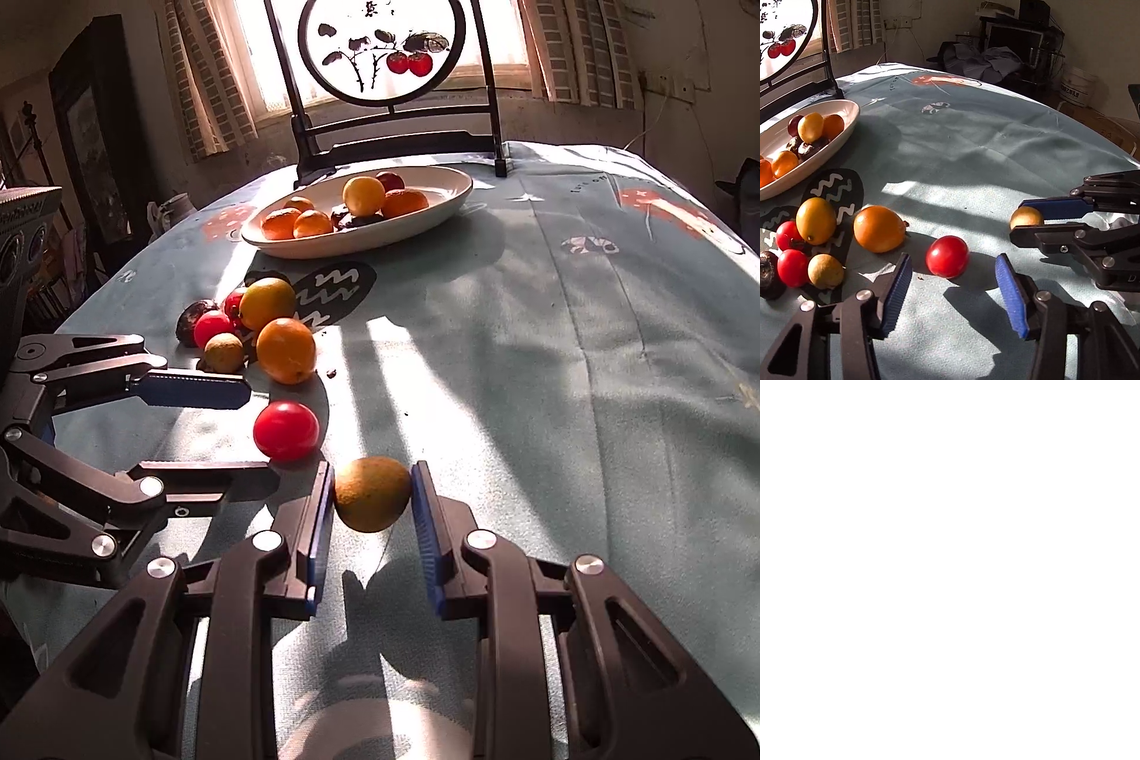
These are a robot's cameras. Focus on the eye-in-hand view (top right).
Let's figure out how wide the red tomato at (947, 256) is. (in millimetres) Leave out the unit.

28

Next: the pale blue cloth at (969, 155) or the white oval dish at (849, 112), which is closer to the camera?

pale blue cloth

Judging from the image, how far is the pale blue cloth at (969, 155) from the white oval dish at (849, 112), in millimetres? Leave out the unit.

223

